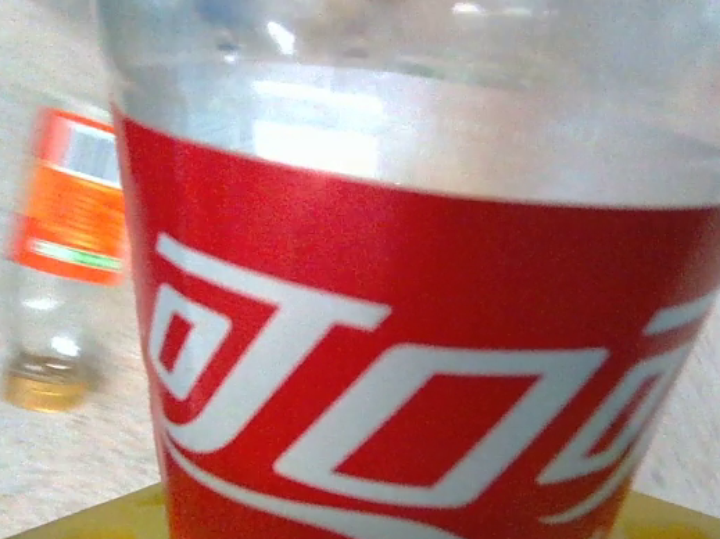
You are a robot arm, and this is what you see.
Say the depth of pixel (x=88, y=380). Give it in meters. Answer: 0.304 metres
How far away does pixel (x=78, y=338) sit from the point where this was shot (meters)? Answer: 0.295 metres
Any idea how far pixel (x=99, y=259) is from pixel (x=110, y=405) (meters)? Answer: 0.089 metres
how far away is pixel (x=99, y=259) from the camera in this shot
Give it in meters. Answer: 0.266 metres
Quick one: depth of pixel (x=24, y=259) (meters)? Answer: 0.258 metres
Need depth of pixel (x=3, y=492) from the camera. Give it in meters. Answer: 0.319 metres
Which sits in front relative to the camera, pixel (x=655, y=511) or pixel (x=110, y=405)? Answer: Pixel (x=655, y=511)
